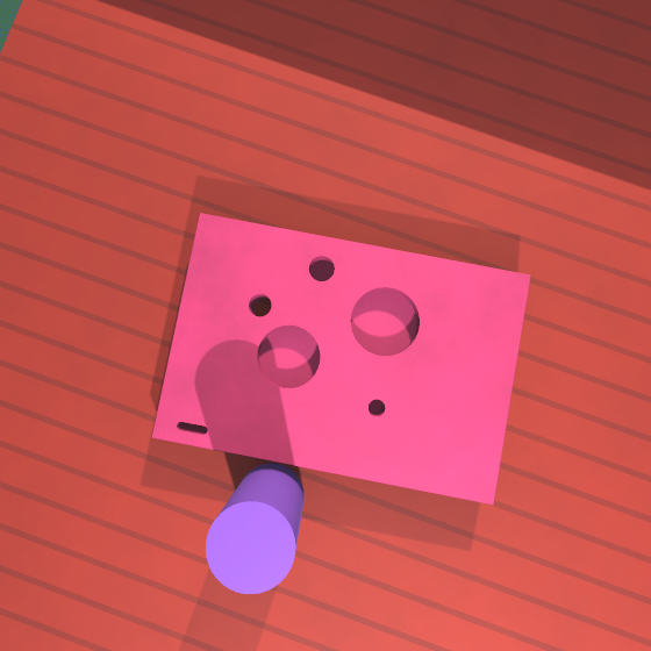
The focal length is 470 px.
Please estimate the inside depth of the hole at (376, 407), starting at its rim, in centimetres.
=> 1.8 cm
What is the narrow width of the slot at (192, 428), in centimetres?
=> 0.5 cm
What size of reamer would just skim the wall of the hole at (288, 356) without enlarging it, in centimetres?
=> 3.9 cm
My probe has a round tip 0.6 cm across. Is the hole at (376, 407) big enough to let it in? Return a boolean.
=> true
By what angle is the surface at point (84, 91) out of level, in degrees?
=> 0°
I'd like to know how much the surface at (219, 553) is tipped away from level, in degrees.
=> 0°
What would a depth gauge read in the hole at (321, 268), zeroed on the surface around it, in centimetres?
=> 1.3 cm
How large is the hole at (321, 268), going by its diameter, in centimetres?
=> 1.6 cm
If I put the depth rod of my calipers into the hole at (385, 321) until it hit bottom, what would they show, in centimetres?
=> 1.0 cm
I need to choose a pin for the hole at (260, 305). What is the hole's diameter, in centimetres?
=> 1.4 cm
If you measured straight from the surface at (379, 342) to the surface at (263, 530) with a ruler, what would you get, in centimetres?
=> 13.2 cm
